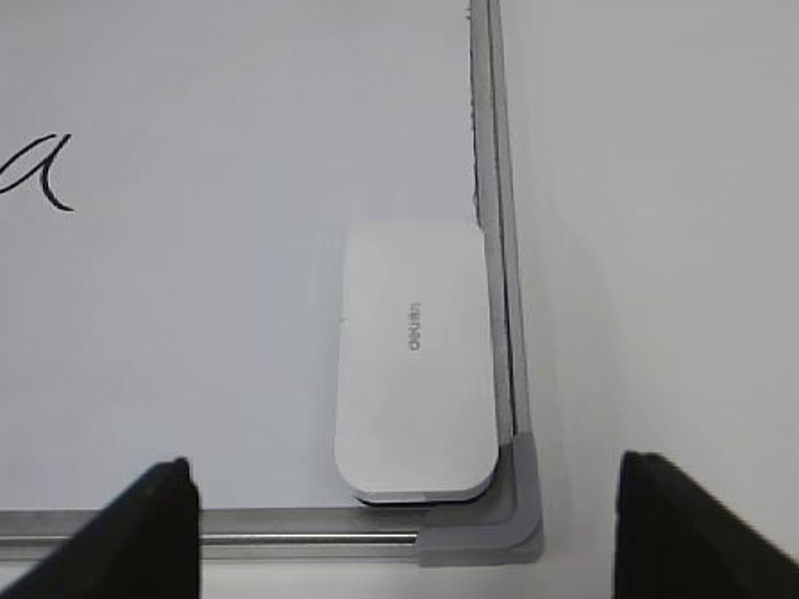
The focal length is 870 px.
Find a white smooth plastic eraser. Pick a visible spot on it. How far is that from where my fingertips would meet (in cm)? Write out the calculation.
Where the fingertips would meet: at (403, 514), depth ≈ 12.1 cm
White smooth plastic eraser: at (417, 435), depth ≈ 32.7 cm
Ahead = object depth - fingertip depth = 32.7 - 12.1 = 20.6 cm
Right of the fingertips ≈ 0.3 cm
Down from the fingertips ≈ 1.4 cm
Straight-line distance = sqrt(ahead^2 + right^2 + down^2) = sqrt(20.6^2 + 0.3^2 + 1.4^2) = 20.6 cm
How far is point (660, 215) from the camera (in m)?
0.422
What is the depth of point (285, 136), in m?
0.464
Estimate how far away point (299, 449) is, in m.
0.359
